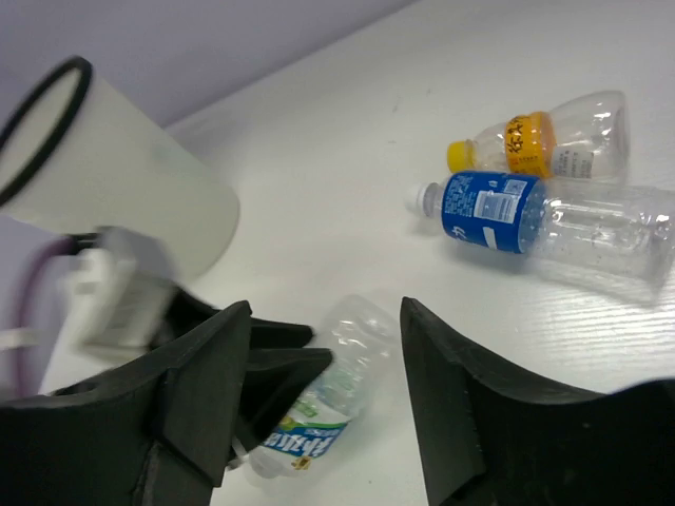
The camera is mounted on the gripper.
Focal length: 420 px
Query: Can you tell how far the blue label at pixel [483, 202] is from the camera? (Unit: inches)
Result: 12.8 inches
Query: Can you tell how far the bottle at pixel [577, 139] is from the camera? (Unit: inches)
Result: 12.7 inches
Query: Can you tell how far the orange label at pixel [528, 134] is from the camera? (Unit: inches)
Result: 13.2 inches
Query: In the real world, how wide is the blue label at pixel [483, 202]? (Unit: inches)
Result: 2.5 inches
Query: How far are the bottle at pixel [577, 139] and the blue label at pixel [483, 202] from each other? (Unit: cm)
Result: 8.8 centimeters
